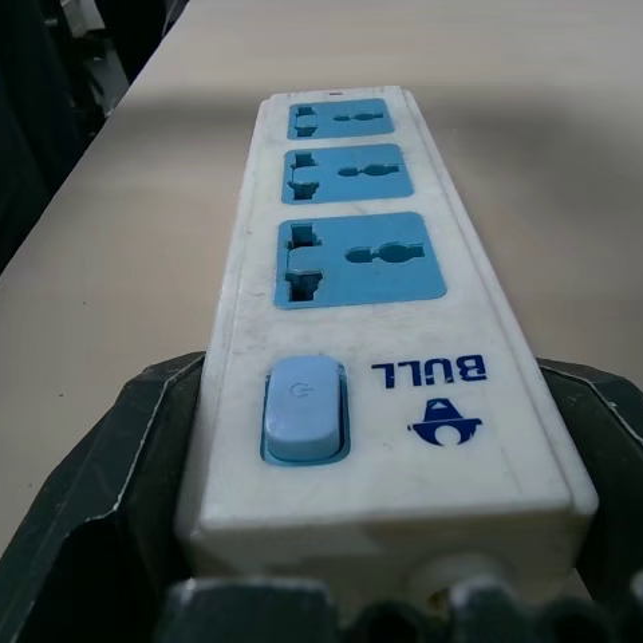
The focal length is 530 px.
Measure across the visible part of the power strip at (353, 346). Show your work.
Real span ≈ 5.3 cm
Opposite edges: (216, 321), (542, 382)
Span in pixels = √((542 - 216)² + (382 - 321)²) = 332 px
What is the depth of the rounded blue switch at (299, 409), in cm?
7.1
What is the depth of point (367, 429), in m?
0.073
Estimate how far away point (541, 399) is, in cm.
7.4
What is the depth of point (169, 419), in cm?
6.8
